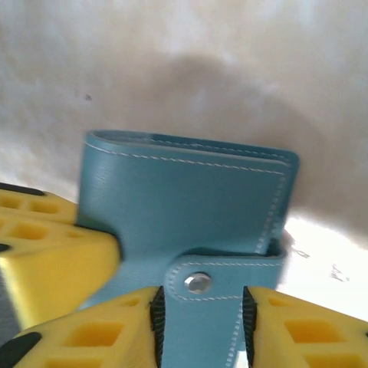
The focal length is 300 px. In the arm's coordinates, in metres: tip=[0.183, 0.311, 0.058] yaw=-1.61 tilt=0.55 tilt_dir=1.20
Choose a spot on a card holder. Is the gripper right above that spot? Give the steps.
Card holder: at (187, 203)
Spot straight below the gripper: (242, 258)
Offset right in the picture ≈ -0.017 m
Offset up in the picture ≈ 0.024 m
Picture right, in the arm's axes = (cos(yaw), sin(yaw)) = (cos(-1.61), sin(-1.61)) = (-0.039, -0.999)
Picture up, in the arm's axes = (-sin(yaw), cos(yaw)) = (0.999, -0.039)
Move = offset right × picture right + offset up × picture up = -0.017 × (-0.039, -0.999) + 0.024 × (0.999, -0.039) = (0.025, 0.016) m
New position = tip + move = (0.183, 0.311) + (0.025, 0.016) = (0.208, 0.327) m
Length of the move = √(0.025² + 0.016²) = 0.030 m
Lined up (within 0.02 m)? 0.030 ≥ 0.02, so no
